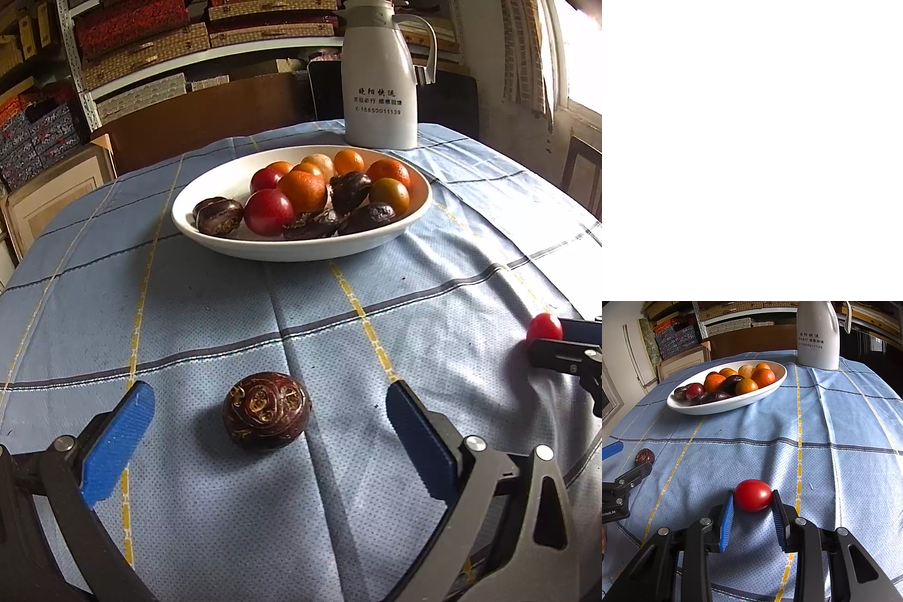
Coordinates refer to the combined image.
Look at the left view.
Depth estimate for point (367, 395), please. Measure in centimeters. 14.3 cm
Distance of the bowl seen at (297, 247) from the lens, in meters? 0.179 m
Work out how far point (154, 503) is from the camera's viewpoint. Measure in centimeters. 10.3 cm
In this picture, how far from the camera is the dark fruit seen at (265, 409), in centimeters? 12.0 cm
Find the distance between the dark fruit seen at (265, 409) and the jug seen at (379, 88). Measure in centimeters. 48.6 cm
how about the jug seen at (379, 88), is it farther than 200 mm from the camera Yes
